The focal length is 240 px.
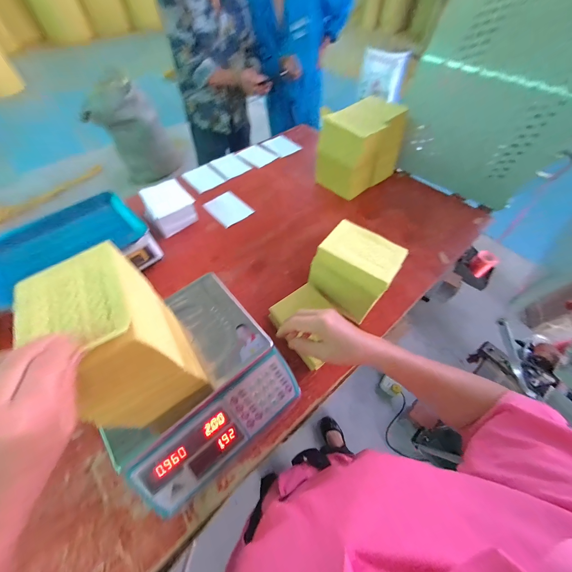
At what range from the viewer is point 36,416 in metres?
0.178

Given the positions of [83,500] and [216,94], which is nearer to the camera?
[83,500]

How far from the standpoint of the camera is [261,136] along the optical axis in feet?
6.158

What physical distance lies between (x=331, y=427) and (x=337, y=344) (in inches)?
42.57

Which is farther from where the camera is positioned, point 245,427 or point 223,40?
point 223,40

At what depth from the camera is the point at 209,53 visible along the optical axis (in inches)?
45.29

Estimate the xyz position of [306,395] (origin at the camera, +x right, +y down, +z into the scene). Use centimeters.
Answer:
(4.2, 22.2, 49.4)

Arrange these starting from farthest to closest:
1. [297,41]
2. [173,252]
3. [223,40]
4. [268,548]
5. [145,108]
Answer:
[145,108]
[297,41]
[223,40]
[173,252]
[268,548]

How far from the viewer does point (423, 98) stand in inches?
41.62

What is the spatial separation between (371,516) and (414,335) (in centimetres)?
146.8

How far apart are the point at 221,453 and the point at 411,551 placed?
319 mm

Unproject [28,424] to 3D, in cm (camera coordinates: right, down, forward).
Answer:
(-18.3, 9.9, 17.4)

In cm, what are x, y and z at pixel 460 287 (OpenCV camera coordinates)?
(105.8, 1.1, 147.6)

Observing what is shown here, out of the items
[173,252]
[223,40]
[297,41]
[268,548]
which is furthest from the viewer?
[297,41]

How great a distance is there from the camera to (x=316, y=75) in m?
1.396

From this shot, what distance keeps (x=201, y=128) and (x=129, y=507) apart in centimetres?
165.7

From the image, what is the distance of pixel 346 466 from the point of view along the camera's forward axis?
1.077ft

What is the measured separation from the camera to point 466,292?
4.763ft

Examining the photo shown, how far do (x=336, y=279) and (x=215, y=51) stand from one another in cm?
133.9

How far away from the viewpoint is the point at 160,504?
37.4 cm

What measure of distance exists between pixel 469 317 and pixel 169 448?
5.267ft

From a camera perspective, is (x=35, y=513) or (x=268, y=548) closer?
(x=268, y=548)

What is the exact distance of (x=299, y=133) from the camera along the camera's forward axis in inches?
44.50
